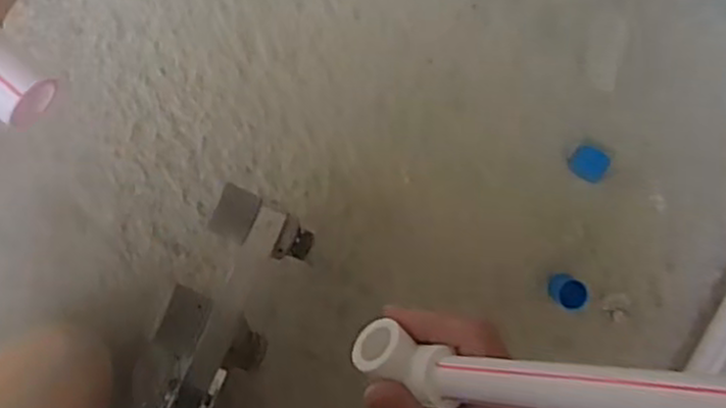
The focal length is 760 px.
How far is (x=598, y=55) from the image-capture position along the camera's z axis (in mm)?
595

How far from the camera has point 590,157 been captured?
60.6 centimetres

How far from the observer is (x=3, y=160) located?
21.13 inches

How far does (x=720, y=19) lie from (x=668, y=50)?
4.7 centimetres

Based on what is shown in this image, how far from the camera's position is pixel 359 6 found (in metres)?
0.57

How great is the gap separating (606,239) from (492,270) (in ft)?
0.30

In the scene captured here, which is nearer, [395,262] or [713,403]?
[713,403]

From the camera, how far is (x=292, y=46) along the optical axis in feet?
1.85

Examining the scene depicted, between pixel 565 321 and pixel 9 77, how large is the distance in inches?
19.68

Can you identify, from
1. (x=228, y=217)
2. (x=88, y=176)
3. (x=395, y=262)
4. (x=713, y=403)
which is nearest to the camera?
(x=713, y=403)

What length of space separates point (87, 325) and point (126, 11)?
0.23 metres

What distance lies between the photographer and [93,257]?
1.842 feet

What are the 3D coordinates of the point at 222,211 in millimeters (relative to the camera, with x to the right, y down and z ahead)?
(-91, 5, 488)

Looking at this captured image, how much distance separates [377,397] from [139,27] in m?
0.32

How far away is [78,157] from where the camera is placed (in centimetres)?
54.5

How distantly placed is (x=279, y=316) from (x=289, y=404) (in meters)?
0.07

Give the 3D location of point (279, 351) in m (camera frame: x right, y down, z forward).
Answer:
(-0.064, 0.107, 0.581)

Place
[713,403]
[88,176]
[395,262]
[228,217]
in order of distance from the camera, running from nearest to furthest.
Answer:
[713,403] → [228,217] → [88,176] → [395,262]

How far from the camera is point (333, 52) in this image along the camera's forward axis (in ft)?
1.88

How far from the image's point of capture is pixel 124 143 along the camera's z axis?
1.799ft

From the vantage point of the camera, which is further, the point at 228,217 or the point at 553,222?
the point at 553,222

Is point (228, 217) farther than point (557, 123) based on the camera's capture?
No

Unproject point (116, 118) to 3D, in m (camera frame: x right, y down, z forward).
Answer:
(-0.183, -0.062, 0.544)
